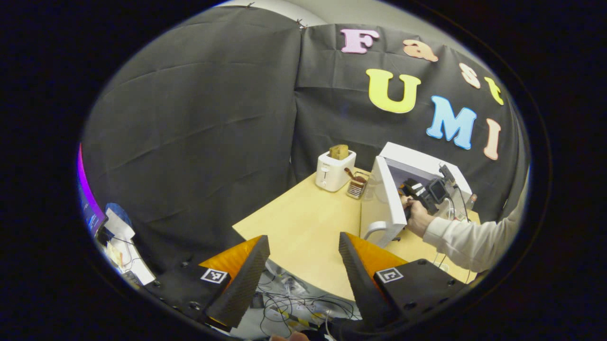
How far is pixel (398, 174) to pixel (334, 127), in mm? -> 628
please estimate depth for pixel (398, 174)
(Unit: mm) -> 500
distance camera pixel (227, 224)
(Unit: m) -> 0.856
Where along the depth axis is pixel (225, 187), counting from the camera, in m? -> 0.789
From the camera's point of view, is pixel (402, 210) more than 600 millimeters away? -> no
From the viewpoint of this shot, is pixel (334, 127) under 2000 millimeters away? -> yes
